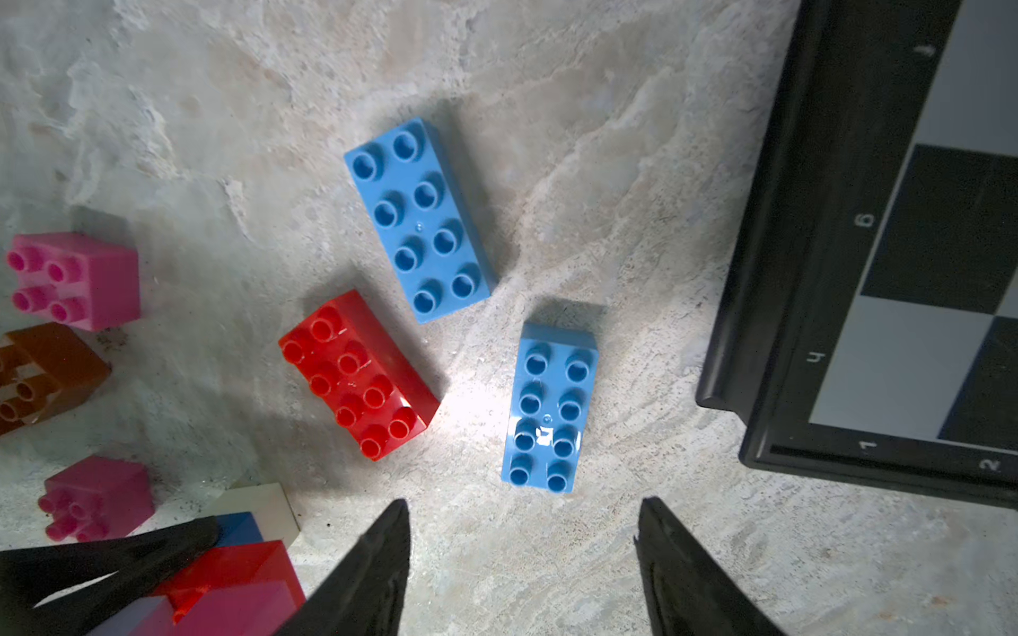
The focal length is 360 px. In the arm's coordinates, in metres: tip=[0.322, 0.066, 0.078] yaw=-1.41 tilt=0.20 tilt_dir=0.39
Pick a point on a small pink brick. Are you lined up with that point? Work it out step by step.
Small pink brick: pixel (249, 610)
Going straight down, the gripper lands at: (526, 413)
Offset right in the image ≈ -0.089 m
Offset up in the image ≈ -0.045 m
Image right, in the arm's axes = (cos(yaw), sin(yaw)) = (cos(-1.41), sin(-1.41)) = (0.160, -0.987)
Image up, in the arm's axes = (-sin(yaw), cos(yaw)) = (0.987, 0.160)
Move = offset right · image right + offset up · image up = -0.089 · (0.160, -0.987) + (-0.045) · (0.987, 0.160) = (-0.059, 0.081) m
New position = tip + move = (0.322, 0.066) + (-0.059, 0.081) = (0.263, 0.147) m
Length of the move = √((-0.059)² + 0.081²) = 0.100 m
Lined up (within 0.02 m)? 0.100 ≥ 0.02, so no
